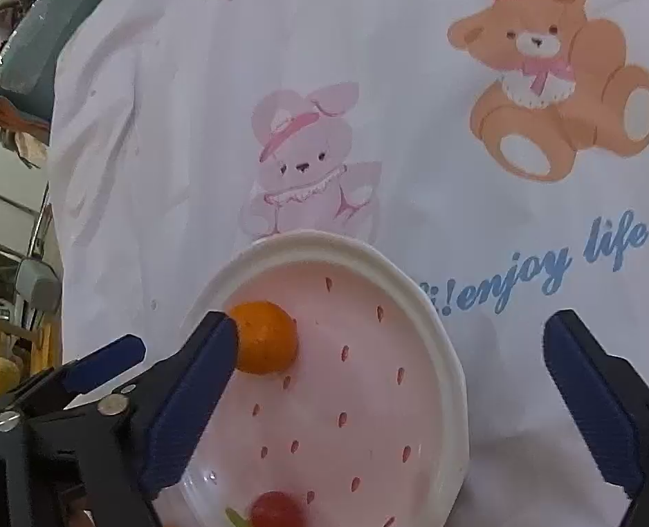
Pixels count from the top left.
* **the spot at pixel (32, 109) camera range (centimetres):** 42.0
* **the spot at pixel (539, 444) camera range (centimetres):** 14.9
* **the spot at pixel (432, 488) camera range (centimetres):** 16.4
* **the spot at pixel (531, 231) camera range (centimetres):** 17.7
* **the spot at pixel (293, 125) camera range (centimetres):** 29.4
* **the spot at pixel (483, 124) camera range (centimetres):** 20.3
